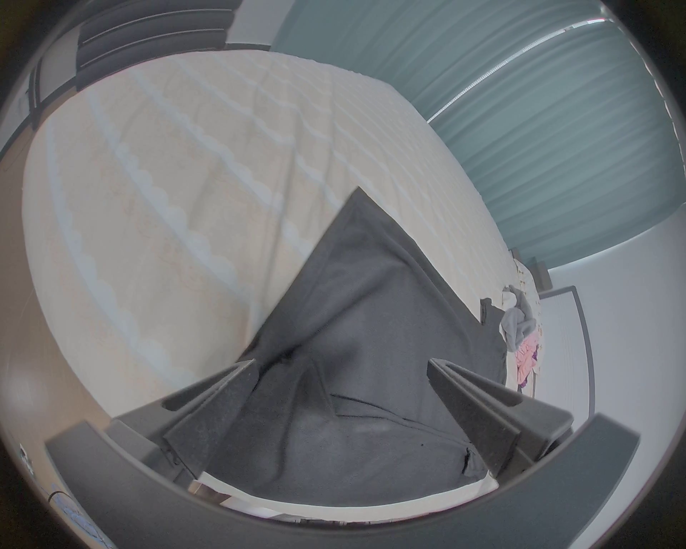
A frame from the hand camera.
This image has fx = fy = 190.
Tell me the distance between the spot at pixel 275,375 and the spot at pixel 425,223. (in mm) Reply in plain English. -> A straight line from the spot at pixel 275,375 to the spot at pixel 425,223 would be 339 millimetres long.
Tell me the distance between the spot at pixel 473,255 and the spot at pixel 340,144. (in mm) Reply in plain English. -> A straight line from the spot at pixel 473,255 to the spot at pixel 340,144 would be 447 millimetres long.
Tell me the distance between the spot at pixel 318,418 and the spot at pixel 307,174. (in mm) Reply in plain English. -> A straight line from the spot at pixel 318,418 to the spot at pixel 307,174 would be 244 millimetres long.
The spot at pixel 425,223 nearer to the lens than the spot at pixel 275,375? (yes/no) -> No
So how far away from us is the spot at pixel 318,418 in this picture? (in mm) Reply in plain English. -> From the lens, the spot at pixel 318,418 is about 125 millimetres away.
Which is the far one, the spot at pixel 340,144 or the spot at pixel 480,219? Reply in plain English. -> Of the spot at pixel 340,144 and the spot at pixel 480,219, the one sitting further away is the spot at pixel 480,219.
